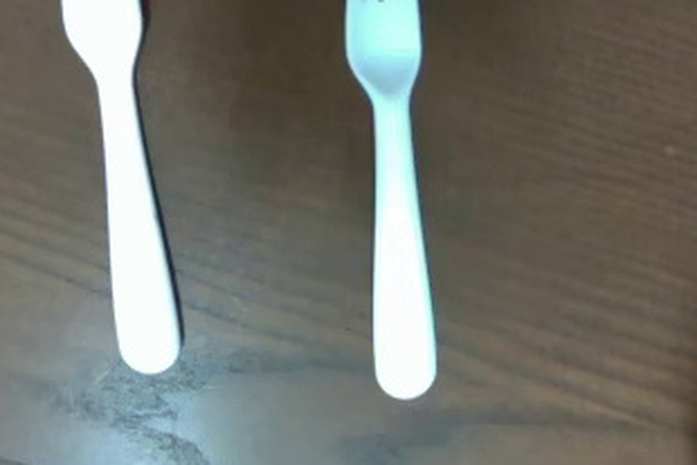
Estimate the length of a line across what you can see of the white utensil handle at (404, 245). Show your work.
Actual size: about 10.5 cm
Edge pixels: (404, 104), (404, 398)
Size in pixels = 398 - 104 = 294 px
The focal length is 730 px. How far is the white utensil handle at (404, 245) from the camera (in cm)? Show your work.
Distance from the camera = focal length * actual size / size in pixels = 730 * 10.5 / 294 = 26.1 cm
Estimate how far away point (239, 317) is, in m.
0.262
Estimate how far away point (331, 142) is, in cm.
25.4
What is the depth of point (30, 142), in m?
0.252
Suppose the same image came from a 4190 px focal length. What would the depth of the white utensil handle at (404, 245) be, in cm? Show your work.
Distance from the camera = focal length * actual size / size in pixels = 4190 * 10.5 / 294 = 149.6 cm
